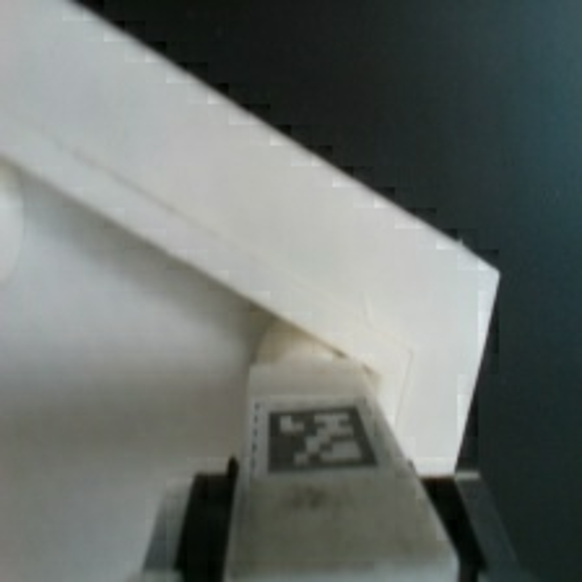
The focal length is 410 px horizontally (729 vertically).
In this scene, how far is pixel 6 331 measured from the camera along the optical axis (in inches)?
5.67

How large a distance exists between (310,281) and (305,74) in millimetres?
45

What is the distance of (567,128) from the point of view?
0.145 metres

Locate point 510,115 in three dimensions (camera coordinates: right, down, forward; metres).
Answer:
(0.075, -0.033, 0.143)

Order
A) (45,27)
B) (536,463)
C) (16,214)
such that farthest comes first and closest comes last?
(536,463)
(16,214)
(45,27)

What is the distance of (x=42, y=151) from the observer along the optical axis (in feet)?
0.364

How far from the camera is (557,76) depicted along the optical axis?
14.2cm

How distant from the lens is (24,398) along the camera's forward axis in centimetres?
14.8

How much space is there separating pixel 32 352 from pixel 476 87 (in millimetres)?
163

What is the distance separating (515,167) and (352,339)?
0.074 m

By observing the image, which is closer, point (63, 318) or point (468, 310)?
point (468, 310)

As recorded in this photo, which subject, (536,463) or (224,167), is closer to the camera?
(224,167)

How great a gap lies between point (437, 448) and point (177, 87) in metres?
0.096

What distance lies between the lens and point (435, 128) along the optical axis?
0.468 feet

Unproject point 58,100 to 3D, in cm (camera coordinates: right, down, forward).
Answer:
(-6.3, -2.8, 10.9)

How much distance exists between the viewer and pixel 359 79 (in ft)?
0.458

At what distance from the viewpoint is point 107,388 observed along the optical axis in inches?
5.80

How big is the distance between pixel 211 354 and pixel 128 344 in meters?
0.029

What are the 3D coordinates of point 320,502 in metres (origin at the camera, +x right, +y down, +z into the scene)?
(0.004, 0.020, 0.067)

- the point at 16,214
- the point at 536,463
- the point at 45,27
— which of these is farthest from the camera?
the point at 536,463

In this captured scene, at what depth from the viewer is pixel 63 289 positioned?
0.142 metres

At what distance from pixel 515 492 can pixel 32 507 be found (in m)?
0.184

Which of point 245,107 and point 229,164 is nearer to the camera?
point 229,164
